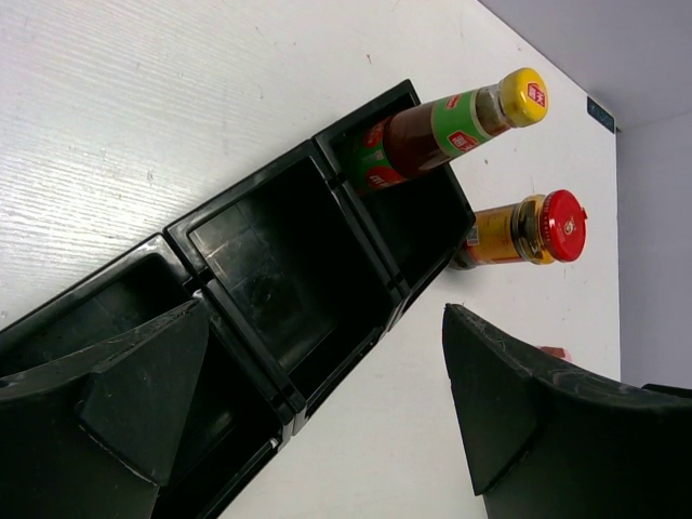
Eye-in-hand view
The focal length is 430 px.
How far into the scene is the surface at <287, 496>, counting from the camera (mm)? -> The camera is 344 millimeters from the surface at <287, 496>.
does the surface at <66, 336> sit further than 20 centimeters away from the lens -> Yes.
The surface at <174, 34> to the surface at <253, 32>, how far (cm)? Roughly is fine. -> 7 centimeters or so.
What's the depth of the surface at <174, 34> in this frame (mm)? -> 321 millimeters from the camera.
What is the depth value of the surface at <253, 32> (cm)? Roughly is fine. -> Its depth is about 36 centimeters.
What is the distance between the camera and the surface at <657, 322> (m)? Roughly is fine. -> That's 0.73 meters.
